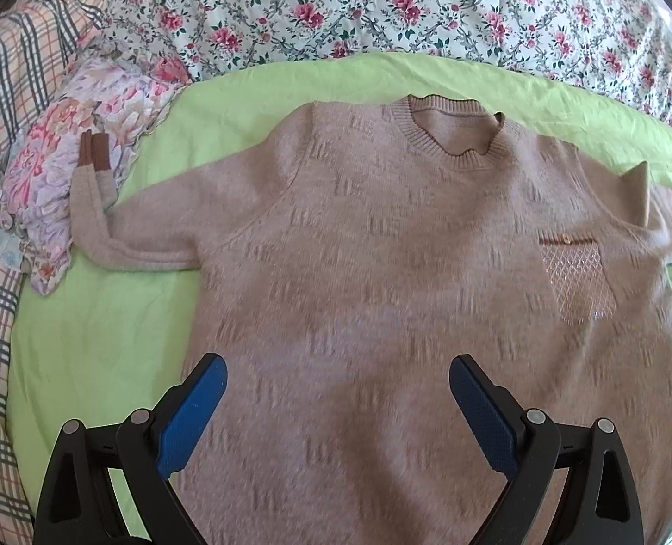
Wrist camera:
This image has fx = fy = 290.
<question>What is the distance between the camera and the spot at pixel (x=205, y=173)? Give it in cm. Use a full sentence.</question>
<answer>The distance between the lens and the spot at pixel (x=205, y=173) is 30.0cm.</answer>
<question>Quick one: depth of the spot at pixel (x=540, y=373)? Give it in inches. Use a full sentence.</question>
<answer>The spot at pixel (x=540, y=373) appears at a camera distance of 6.3in.</answer>
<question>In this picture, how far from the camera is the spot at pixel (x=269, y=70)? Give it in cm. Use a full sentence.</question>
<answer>Looking through the camera, the spot at pixel (x=269, y=70) is about 37.4cm away.</answer>
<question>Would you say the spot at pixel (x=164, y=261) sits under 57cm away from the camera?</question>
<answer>yes</answer>
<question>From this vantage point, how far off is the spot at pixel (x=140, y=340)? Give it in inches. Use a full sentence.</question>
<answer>The camera is separated from the spot at pixel (x=140, y=340) by 8.8in.</answer>
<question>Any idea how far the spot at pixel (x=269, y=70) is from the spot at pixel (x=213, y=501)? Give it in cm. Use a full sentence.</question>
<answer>The distance from the spot at pixel (x=269, y=70) to the spot at pixel (x=213, y=501) is 54.4cm.</answer>
